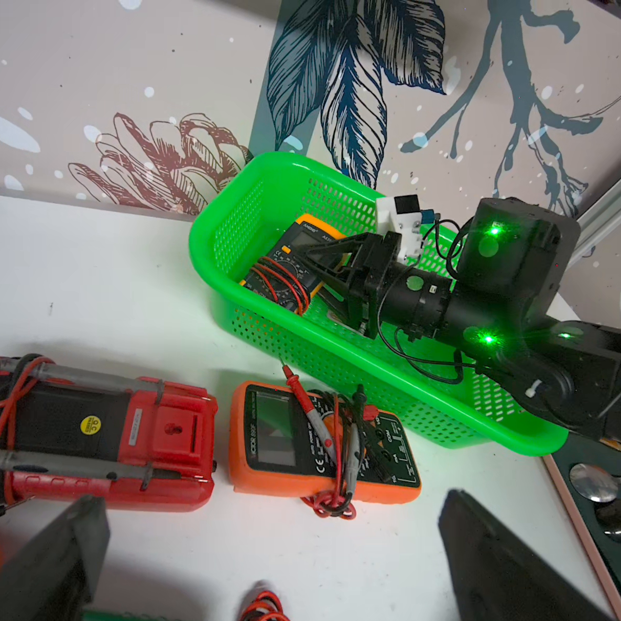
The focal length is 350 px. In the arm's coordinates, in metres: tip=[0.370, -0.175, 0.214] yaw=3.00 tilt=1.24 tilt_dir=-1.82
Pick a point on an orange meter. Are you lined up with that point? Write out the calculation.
Orange meter: pixel (323, 440)
Going straight down, the gripper lands at: (184, 598)
Gap right in the image ≈ 0.087 m
Gap up in the image ≈ 0.091 m
Image right, in the arm's axes = (cos(yaw), sin(yaw)) = (cos(3.00), sin(3.00)) = (-0.990, 0.141)
Image up, in the arm's axes = (-sin(yaw), cos(yaw)) = (-0.141, -0.990)
Move = gap right × image right + gap up × image up = 0.087 × (-0.990, 0.141) + 0.091 × (-0.141, -0.990) = (-0.099, -0.078) m
Target = tip + move = (0.370, -0.175) + (-0.099, -0.078) = (0.271, -0.253) m
Distance to move = √((-0.099)² + (-0.078)²) = 0.126 m
Lined up (within 0.02 m)? 0.126 ≥ 0.02, so no
